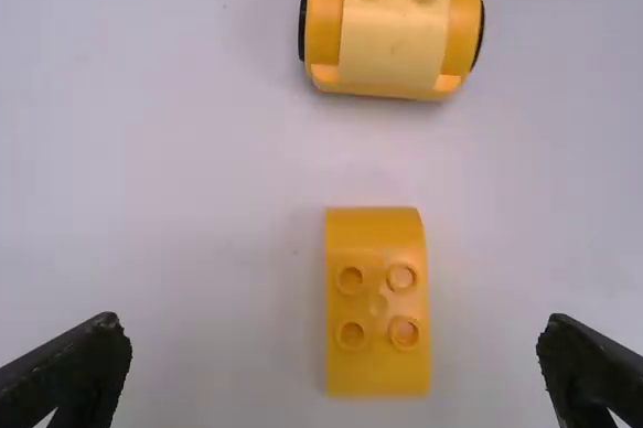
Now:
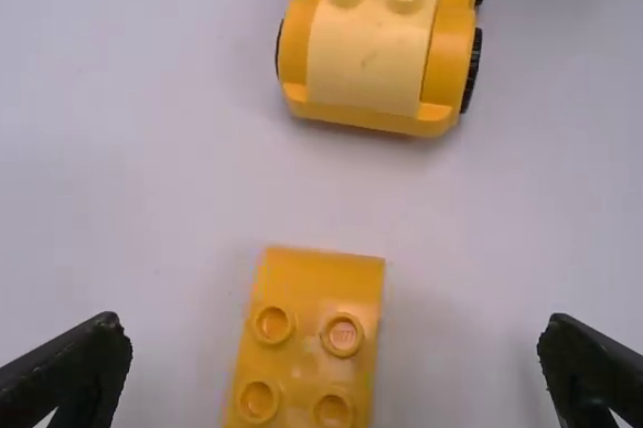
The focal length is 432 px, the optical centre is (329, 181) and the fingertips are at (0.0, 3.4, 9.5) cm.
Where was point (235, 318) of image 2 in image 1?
[302, 271]
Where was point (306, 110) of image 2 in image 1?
[333, 87]
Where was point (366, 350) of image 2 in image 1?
[421, 284]
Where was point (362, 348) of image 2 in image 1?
[418, 282]
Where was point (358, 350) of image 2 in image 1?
[415, 285]
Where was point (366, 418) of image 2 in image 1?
[429, 335]
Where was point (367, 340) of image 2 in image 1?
[421, 276]
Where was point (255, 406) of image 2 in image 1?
[348, 339]
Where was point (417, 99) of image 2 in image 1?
[436, 74]
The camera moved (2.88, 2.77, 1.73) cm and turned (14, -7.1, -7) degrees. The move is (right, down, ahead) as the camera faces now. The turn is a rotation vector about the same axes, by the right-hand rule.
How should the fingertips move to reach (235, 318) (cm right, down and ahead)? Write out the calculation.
Match in image 1: (302, 271)
Lens distortion: small
With the camera's turn undone = (302, 271) rotated by (-14, 7.1, 7) degrees = (337, 388)
Parallax in x = 337 - 235 = 102 px
Pixels from centre = 337 - 329 = 8 px
Depth = (focal length * move right - pixels from centre * move ahead) / parallax = (432 * 2.88 - 8 * 1.73) / 102 = (1244.16 - 13.84) / 102 = 1230.32 / 102 = 12.1 cm
Right of the camera = (x - centre x) * depth / focal length = (235 - 329) * 12.1 / 432 = -2.6 cm
Down from the camera = (y - centre y) * depth / focal length = (318 - 181) * 12.1 / 432 = 3.8 cm
Offset = (right, down, depth) - fingertips = (-2.6, 3.8, 12.1) - (0.0, 3.4, 9.5) = (-2.6, 0.4, 2.6) cm
Between the fingers? no
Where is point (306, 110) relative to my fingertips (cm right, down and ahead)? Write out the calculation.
Match in image 1: (333, 87)
Lens distortion: small
With the camera's turn undone = (333, 87) rotated by (-14, 7.1, 7) degrees = (391, 198)
Parallax in y = 198 - 110 = 88 px
Pixels from centre = 198 - 181 = 17 px
Depth = (focal length * move down - pixels from centre * move ahead) / parallax = (432 * 2.77 - 17 * 1.73) / 88 = (1196.64 - 29.41) / 88 = 1167.23 / 88 = 13.3 cm
Right of the camera = (x - centre x) * depth / focal length = (306 - 329) * 13.3 / 432 = -0.7 cm
Down from the camera = (y - centre y) * depth / focal length = (110 - 181) * 13.3 / 432 = -2.2 cm
Offset = (right, down, depth) - fingertips = (-0.7, -2.2, 13.3) - (0.0, 3.4, 9.5) = (-0.7, -5.6, 3.8) cm
Between the fingers? no
